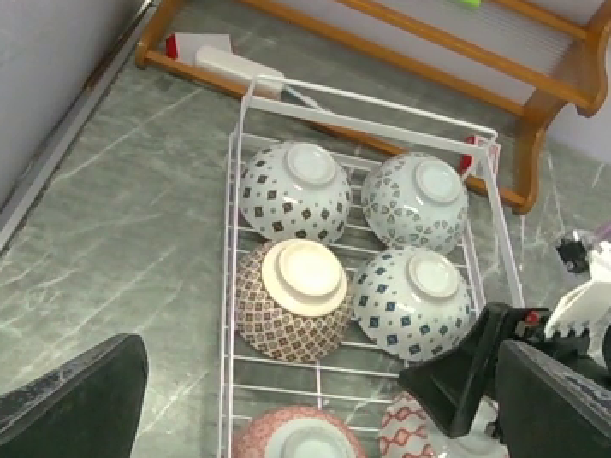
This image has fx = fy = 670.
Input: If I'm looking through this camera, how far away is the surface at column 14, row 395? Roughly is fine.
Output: It's about 10cm away.
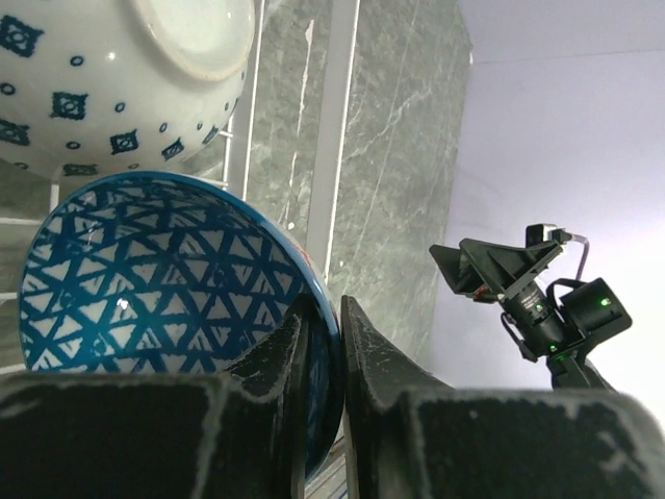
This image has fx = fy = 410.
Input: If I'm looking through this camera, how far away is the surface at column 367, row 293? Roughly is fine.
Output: It's about 54cm away.
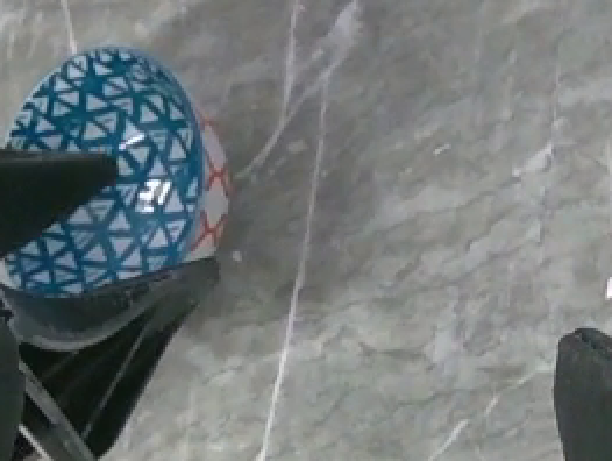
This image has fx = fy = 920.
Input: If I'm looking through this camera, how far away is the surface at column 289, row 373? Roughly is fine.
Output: It's about 38cm away.
